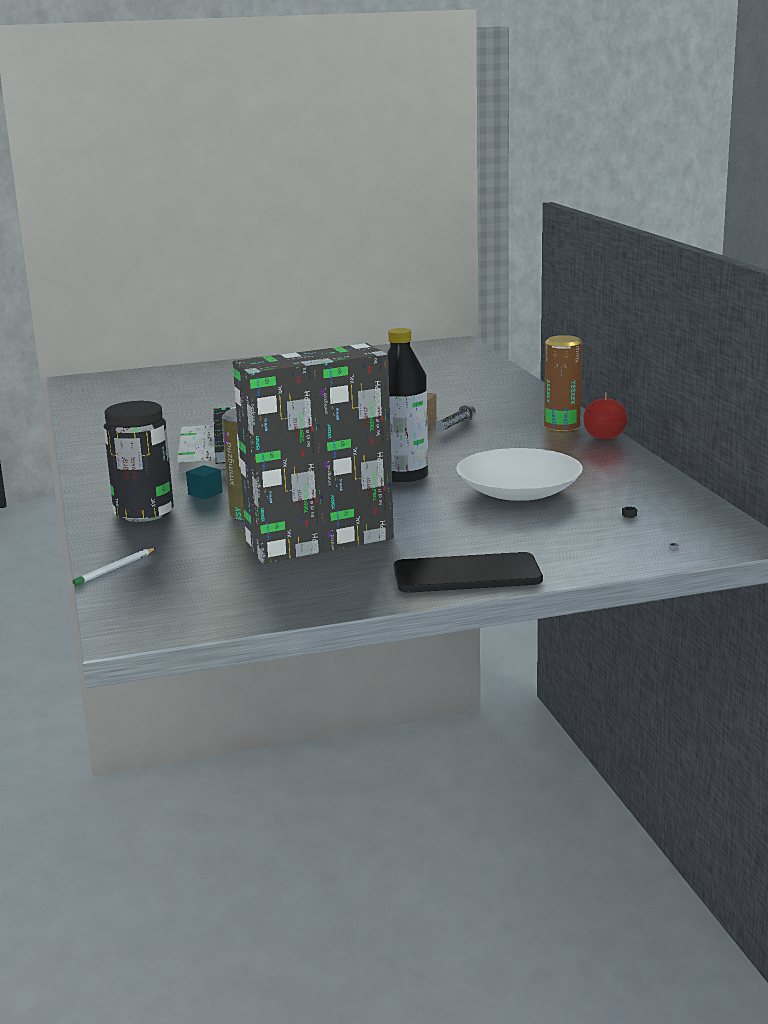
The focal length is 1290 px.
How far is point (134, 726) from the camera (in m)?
2.56
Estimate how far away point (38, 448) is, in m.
4.06
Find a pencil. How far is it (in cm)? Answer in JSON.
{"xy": [112, 566], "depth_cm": 145.7}
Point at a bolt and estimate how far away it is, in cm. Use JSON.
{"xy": [457, 417], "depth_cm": 191.5}
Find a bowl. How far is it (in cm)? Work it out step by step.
Pixel: (519, 473)
Edge pixels: (459, 474), (579, 474)
Size in pixels = 579 - 459 = 120 px
Real size ≈ 15.3 cm
Distance from the camera = focal length · real size / size in pixels = 1290 · 15.3 / 120 = 164.5 cm
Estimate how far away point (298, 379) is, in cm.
140.9
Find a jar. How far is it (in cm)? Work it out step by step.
Pixel: (138, 461)
Edge pixels: (132, 401), (145, 520)
Size in pixels = √((145 - 132)² + (520 - 401)²) = 120 px
Real size ≈ 14.8 cm
Distance from the camera = focal length · real size / size in pixels = 1290 · 14.8 / 120 = 159.1 cm
